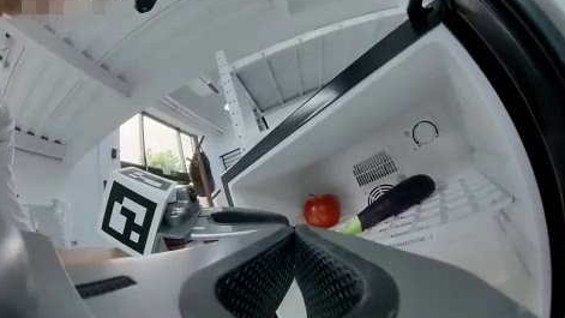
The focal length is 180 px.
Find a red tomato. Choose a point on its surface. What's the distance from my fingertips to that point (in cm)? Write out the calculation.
Where the fingertips would meet: at (284, 221), depth: about 10.7 cm
Red tomato: at (320, 211), depth: about 35.7 cm
Forward = object depth - fingertip depth = 35.7 - 10.7 = 25.0 cm
Right of the fingertips: about 5.9 cm
Down from the fingertips: about 10.4 cm
Distance = sqrt(forward^2 + right^2 + down^2) = sqrt(25.0^2 + 5.9^2 + 10.4^2) = 27.7 cm
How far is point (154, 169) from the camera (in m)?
3.810
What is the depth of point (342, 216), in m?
0.371
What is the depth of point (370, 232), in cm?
22.5
